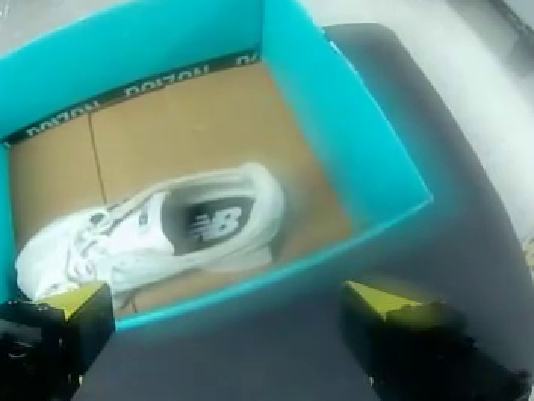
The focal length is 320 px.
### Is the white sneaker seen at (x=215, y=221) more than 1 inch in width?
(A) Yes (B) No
(A) Yes

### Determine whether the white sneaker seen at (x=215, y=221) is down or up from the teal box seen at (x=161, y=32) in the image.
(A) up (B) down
(B) down

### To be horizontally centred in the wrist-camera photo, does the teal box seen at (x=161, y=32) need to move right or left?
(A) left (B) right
(B) right

